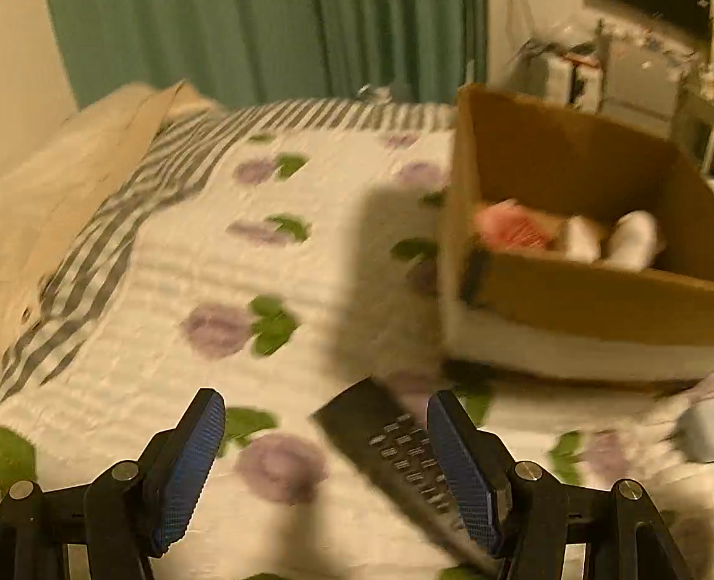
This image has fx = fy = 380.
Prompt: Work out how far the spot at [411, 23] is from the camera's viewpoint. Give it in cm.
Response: Looks like 164.8 cm.

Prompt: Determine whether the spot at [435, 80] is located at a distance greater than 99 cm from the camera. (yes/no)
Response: Yes

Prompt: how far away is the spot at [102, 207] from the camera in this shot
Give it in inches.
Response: Close to 12.1 in.

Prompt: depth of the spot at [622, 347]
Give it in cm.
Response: The spot at [622, 347] sits about 16.1 cm away.

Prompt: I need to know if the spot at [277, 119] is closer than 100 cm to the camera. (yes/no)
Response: Yes

